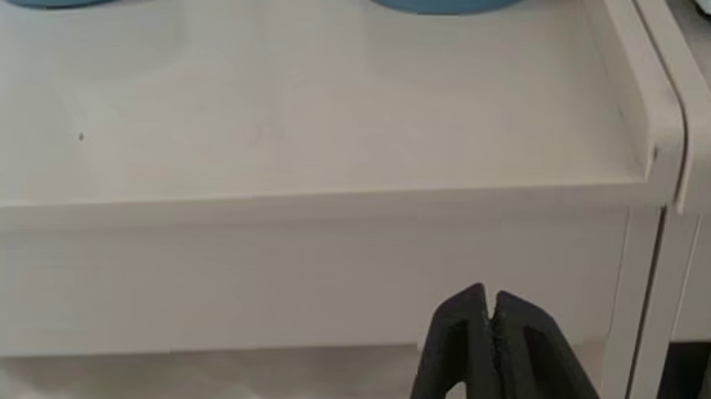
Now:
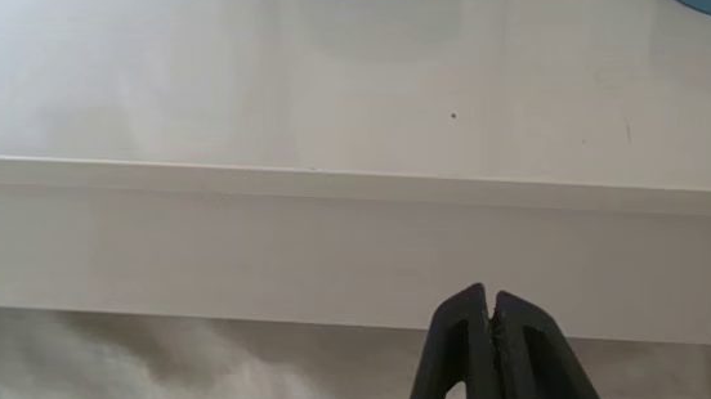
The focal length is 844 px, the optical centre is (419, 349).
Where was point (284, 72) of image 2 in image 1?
out of view
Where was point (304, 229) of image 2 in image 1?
out of view
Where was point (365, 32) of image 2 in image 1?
[37, 56]
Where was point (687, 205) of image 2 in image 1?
[299, 210]
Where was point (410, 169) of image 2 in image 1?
[21, 197]
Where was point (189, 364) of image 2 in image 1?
out of view
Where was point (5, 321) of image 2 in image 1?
out of view
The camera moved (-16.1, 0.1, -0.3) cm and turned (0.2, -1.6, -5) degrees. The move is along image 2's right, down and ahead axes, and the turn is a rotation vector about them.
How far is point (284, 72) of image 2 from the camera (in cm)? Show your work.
Same point in image 1: out of view, so can't triangulate
Estimated depth: about 46.3 cm
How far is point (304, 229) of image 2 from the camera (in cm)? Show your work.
Same point in image 1: out of view, so can't triangulate
Estimated depth: about 41.5 cm
